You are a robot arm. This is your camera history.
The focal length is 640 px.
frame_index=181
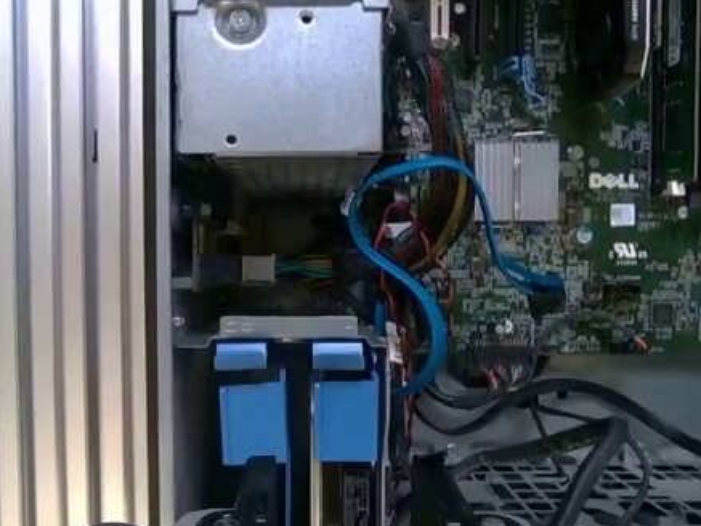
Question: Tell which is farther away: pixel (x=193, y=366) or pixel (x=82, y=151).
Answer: pixel (x=82, y=151)

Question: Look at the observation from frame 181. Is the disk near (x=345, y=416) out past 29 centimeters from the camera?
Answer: no

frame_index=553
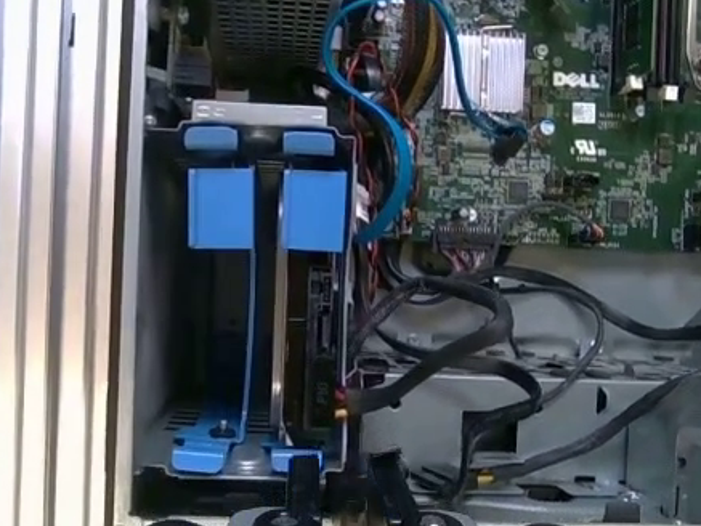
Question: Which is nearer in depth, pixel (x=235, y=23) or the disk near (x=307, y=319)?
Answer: the disk near (x=307, y=319)

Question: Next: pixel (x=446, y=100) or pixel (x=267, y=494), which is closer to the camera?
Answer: pixel (x=267, y=494)

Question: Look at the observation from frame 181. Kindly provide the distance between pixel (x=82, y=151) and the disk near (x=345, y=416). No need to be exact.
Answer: 23 centimeters

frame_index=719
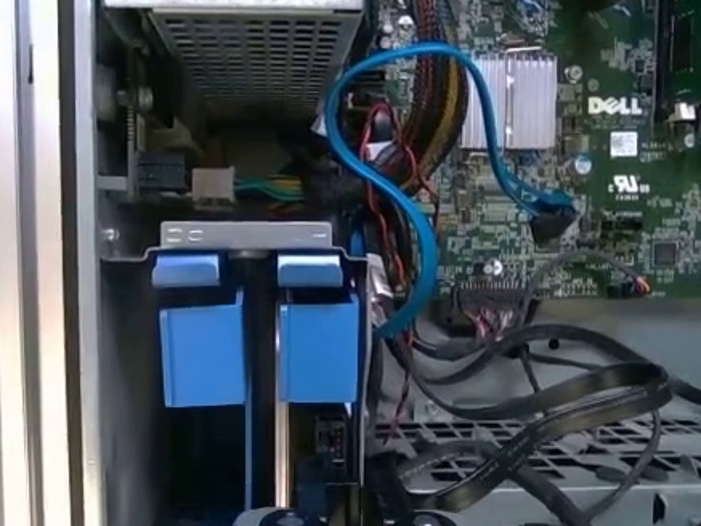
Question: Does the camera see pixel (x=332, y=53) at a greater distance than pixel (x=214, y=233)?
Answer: yes

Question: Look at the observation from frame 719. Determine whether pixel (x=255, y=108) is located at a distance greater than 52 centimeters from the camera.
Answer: no

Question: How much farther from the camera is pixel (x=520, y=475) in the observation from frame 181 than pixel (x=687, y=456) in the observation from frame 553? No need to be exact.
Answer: 9 centimeters

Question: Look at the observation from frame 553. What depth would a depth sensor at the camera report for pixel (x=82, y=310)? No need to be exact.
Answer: 34 centimeters

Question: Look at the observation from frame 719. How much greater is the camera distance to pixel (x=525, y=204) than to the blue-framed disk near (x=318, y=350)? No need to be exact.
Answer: 15 centimeters

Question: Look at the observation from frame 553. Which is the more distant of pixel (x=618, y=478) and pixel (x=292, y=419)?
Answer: pixel (x=618, y=478)

